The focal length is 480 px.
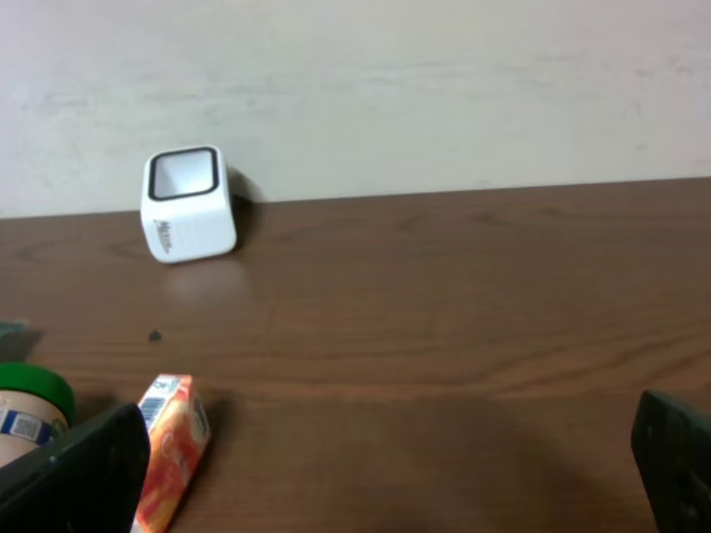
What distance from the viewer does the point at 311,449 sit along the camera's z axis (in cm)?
28.9

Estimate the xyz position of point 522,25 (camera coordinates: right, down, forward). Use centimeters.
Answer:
(17.2, -24.7, 48.1)

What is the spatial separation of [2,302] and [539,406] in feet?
1.606

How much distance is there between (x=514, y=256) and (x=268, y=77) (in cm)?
32.7

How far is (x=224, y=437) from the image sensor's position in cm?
30.3

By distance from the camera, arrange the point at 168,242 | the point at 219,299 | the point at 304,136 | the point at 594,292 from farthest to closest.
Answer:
the point at 304,136 > the point at 168,242 > the point at 219,299 > the point at 594,292

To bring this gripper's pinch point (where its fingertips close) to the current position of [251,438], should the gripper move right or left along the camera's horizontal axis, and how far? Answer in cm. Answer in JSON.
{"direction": "left", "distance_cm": 6.9}

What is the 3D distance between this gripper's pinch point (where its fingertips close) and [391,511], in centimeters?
18.0

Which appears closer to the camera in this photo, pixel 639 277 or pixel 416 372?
pixel 416 372

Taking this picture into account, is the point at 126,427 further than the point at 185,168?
No

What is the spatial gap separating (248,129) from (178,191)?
11.8cm

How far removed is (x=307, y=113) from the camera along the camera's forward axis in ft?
1.801

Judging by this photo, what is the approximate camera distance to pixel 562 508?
0.776ft

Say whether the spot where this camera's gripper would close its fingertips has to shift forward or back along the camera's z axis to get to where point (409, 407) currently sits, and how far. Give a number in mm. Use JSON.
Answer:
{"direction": "forward", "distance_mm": 211}

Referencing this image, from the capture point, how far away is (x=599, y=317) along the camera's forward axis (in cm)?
35.7

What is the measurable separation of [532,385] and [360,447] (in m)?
0.119

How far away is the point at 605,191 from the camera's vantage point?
1.776ft

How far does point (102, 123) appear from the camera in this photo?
577 mm

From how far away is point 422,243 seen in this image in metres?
0.485

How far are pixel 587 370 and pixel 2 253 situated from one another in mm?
619

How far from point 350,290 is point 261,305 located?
78mm

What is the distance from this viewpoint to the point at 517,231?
485 mm

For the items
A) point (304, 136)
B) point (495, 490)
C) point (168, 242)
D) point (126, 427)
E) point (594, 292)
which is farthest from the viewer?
point (304, 136)

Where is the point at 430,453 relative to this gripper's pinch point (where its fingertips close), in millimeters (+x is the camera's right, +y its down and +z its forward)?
(38, 74, 180)

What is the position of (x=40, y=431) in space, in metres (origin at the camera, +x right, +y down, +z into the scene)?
(-0.167, 0.088, 0.264)

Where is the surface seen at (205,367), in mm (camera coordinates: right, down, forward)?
(-111, 75, 362)

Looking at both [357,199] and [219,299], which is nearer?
[219,299]
